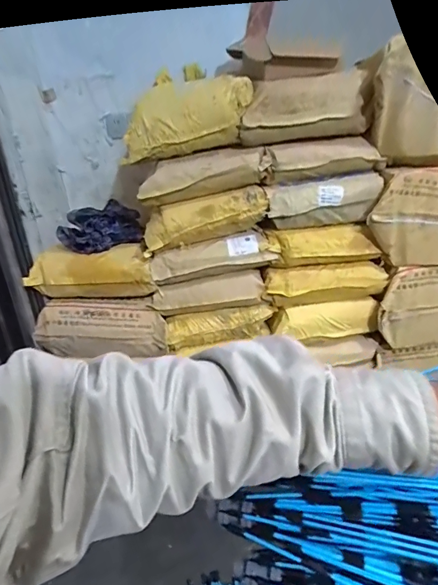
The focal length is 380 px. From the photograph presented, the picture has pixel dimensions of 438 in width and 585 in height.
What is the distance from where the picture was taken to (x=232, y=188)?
122.6cm

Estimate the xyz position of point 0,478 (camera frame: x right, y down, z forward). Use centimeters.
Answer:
(-9.6, 8.2, 16.6)

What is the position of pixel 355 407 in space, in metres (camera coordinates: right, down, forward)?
(0.083, 0.070, 0.230)

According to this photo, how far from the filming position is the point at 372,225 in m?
1.191

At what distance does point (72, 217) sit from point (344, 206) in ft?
3.034

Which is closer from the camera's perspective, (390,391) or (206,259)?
(390,391)

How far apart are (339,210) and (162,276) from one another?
2.026 ft

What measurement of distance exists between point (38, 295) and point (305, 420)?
4.118 ft

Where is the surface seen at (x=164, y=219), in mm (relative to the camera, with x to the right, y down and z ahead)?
(-174, -232, 1207)

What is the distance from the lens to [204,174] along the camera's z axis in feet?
3.864

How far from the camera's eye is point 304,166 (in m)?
1.199

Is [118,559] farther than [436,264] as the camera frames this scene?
No

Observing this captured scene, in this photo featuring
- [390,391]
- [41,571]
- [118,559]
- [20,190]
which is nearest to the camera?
[41,571]

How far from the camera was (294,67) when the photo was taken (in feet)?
3.895

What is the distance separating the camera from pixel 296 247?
126.5 centimetres

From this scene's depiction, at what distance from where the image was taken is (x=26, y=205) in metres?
1.237

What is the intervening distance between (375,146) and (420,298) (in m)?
0.527

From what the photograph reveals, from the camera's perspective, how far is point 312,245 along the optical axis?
127.0 centimetres

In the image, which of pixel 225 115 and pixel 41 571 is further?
pixel 225 115

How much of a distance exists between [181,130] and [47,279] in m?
0.633

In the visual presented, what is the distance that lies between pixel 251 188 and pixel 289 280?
33.4cm

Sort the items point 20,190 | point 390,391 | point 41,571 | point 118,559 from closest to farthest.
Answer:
point 41,571
point 390,391
point 118,559
point 20,190

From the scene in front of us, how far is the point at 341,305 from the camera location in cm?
135.0
